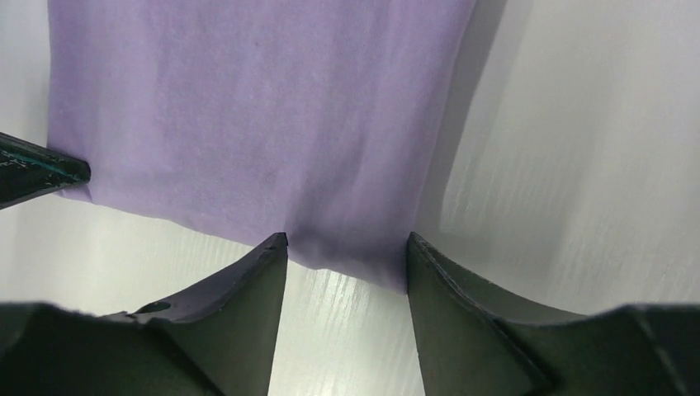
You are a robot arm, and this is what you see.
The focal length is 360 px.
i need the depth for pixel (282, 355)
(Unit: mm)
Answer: roughly 187 millimetres
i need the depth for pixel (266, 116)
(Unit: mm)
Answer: roughly 167 millimetres
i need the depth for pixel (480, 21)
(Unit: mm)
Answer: roughly 137 millimetres
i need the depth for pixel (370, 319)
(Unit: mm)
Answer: roughly 164 millimetres
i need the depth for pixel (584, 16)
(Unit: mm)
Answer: roughly 123 millimetres
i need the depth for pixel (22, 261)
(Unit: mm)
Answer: roughly 294 millimetres
